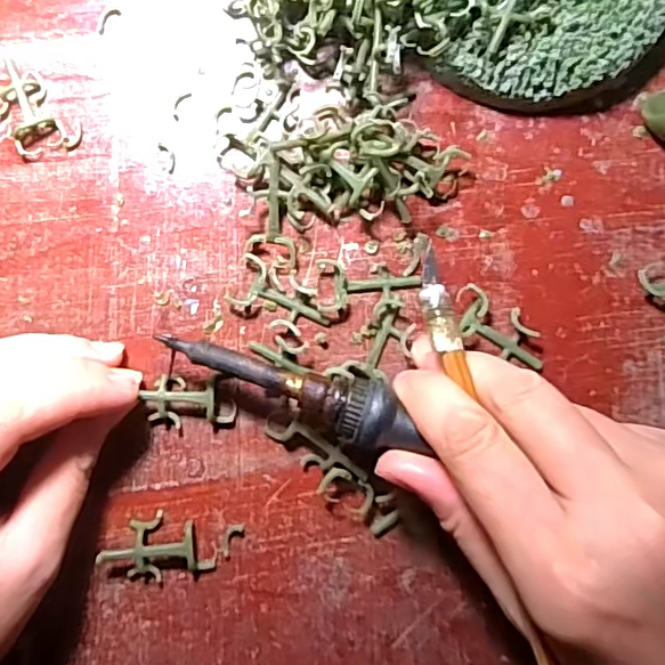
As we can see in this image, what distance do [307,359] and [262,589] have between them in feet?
0.290

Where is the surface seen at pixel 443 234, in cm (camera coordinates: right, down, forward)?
(4.2, -4.1, 25.8)

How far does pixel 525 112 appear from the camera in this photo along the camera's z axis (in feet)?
0.829

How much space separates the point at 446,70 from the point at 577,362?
12.4 centimetres

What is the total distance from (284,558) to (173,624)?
4.9 centimetres

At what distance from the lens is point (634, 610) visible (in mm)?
181

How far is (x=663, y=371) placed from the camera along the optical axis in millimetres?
268

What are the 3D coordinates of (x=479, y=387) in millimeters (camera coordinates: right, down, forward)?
(46, 15, 220)

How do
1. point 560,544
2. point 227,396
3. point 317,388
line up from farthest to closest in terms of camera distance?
1. point 227,396
2. point 317,388
3. point 560,544

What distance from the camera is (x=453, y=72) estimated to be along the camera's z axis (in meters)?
0.243

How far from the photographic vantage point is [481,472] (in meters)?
0.197

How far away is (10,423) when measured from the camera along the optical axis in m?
0.192

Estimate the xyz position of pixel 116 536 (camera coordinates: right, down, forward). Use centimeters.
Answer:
(-8.6, 7.7, 25.7)

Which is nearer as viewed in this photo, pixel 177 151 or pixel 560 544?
pixel 560 544

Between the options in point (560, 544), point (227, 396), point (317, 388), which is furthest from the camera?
point (227, 396)

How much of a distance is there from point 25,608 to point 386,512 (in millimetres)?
130

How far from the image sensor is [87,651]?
0.259 metres

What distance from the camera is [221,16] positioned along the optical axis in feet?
0.807

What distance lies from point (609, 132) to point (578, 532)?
0.157 metres

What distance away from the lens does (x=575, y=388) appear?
266mm

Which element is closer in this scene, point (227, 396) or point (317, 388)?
point (317, 388)

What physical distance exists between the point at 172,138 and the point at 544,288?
16.0 centimetres
